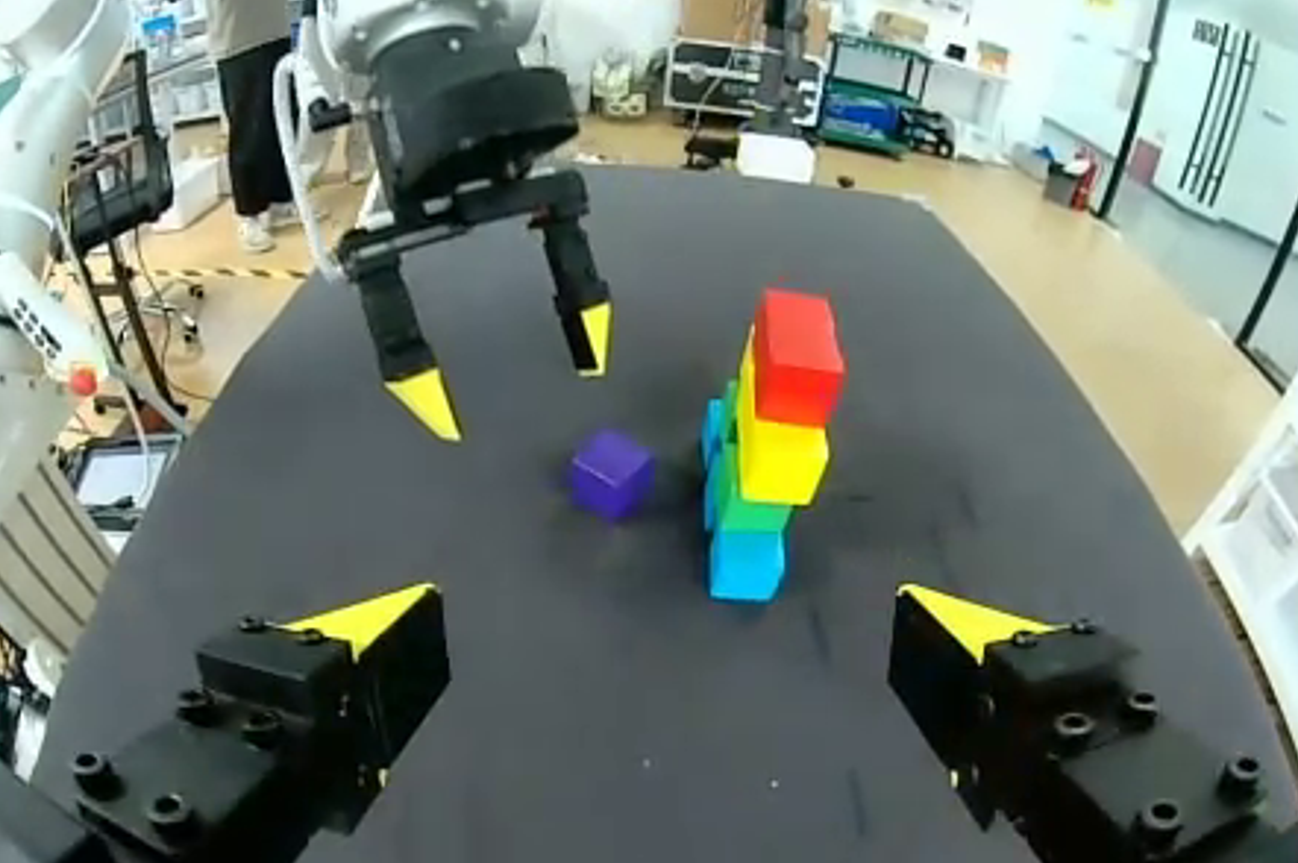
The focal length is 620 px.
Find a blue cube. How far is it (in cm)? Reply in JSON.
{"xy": [747, 559], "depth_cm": 27.6}
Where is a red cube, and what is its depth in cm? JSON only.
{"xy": [800, 356], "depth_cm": 24.3}
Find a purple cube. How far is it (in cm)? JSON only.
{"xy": [609, 471], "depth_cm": 30.3}
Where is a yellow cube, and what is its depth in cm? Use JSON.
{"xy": [779, 456], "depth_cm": 24.8}
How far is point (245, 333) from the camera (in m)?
1.603
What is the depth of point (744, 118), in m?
3.590
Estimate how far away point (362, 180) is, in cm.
263.7
